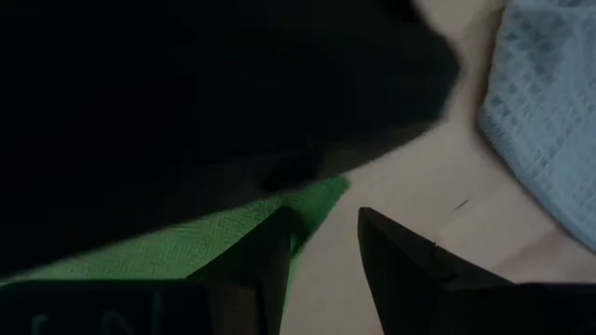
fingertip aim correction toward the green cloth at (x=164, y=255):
0.067 m to the left, 0.022 m down
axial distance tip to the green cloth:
0.010 m
